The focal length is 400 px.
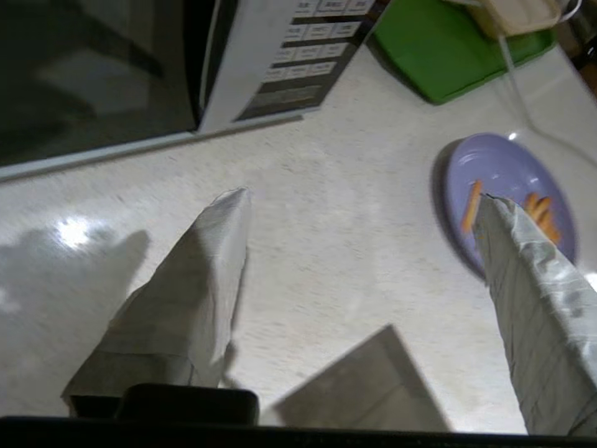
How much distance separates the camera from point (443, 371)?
36.6 centimetres

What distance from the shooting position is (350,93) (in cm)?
44.5

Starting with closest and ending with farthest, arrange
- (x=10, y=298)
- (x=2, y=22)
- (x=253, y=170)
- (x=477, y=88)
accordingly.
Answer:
1. (x=2, y=22)
2. (x=10, y=298)
3. (x=253, y=170)
4. (x=477, y=88)

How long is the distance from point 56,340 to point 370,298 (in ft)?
0.793

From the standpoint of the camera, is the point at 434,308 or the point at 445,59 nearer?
the point at 434,308

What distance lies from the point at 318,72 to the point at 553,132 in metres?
0.464

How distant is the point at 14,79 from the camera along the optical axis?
0.190 meters

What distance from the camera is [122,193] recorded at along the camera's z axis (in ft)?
1.035

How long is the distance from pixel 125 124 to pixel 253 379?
198 millimetres

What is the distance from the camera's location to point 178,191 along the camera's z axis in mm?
333

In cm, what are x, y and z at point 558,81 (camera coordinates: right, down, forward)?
(42.7, -23.5, 61.8)

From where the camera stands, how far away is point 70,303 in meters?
0.275

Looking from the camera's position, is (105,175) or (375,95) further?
(375,95)

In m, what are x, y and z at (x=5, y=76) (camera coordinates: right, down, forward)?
(-0.132, -0.066, 0.187)

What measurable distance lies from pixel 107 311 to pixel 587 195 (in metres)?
0.635

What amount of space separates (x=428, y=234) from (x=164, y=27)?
31.7 cm

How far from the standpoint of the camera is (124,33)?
19.5 centimetres

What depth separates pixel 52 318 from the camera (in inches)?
10.55

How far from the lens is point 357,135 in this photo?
42.9cm

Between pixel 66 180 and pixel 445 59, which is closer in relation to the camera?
pixel 66 180

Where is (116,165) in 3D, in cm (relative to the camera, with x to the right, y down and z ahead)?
(-14.2, -4.6, 32.2)

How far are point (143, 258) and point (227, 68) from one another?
154 millimetres

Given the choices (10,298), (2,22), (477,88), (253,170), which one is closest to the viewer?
(2,22)
